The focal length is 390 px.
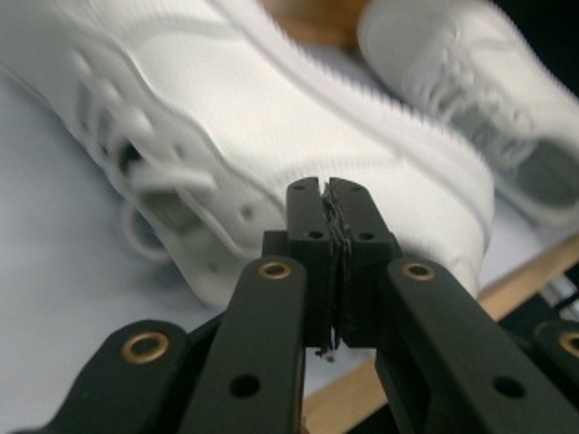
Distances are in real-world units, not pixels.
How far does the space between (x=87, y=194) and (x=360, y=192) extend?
0.462ft

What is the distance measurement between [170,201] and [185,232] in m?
0.013

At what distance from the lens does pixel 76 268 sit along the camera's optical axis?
16.6 centimetres

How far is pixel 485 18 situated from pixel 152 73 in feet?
1.055

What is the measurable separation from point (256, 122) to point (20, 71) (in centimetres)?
10.3

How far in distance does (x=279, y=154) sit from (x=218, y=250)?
45mm

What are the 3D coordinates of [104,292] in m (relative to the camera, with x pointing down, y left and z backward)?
(0.031, 0.077, -0.164)

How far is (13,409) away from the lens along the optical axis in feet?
0.425

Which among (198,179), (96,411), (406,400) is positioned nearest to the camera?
(96,411)

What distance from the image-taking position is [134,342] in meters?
0.061

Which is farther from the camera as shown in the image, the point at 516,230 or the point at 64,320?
the point at 516,230

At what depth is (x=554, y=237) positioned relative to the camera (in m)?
0.361

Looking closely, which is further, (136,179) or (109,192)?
(109,192)

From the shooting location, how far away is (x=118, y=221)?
0.613 ft

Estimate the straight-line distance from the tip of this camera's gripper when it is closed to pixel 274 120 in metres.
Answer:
0.050

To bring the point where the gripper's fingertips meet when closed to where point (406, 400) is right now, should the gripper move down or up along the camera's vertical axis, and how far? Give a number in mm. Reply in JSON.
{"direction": "down", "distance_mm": 38}

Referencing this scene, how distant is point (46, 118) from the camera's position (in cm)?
20.6

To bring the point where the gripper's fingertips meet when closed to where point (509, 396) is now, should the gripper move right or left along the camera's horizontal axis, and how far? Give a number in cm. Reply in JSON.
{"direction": "right", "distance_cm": 2.2}

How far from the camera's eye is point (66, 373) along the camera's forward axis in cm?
14.2

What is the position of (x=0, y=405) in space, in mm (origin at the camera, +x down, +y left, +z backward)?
(61, 94, -129)

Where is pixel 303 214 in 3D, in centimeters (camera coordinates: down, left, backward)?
(-0.1, -0.3, -9.6)

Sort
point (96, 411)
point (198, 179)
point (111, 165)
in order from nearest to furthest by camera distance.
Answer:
point (96, 411) < point (198, 179) < point (111, 165)

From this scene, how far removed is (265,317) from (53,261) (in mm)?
136

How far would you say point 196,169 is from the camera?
0.134 m

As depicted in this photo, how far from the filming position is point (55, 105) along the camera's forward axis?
0.163 m

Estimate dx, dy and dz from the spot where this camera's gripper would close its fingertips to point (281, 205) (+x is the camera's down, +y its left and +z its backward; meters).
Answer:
(0.001, 0.010, -0.019)

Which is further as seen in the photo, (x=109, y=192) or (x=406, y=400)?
(x=109, y=192)
